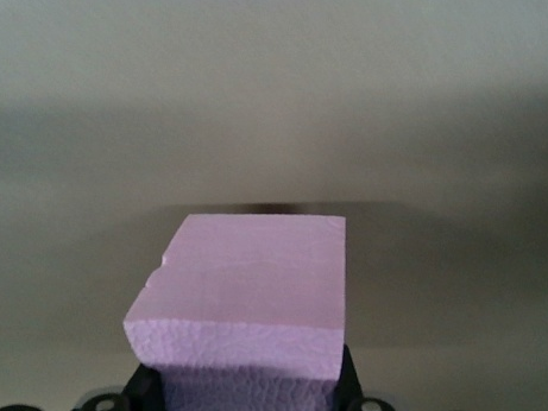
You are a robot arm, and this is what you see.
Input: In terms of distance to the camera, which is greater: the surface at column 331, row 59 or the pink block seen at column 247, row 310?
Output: The surface at column 331, row 59 sits farther back.
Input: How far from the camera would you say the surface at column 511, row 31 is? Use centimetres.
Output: Depth: 17.9 centimetres.
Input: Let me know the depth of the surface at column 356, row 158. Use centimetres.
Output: Maybe 19.8 centimetres.
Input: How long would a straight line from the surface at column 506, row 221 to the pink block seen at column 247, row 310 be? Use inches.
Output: roughly 5.6 inches
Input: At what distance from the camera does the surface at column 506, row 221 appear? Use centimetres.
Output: 20.7 centimetres or so.
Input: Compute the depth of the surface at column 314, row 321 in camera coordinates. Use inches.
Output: Close to 4.7 inches.
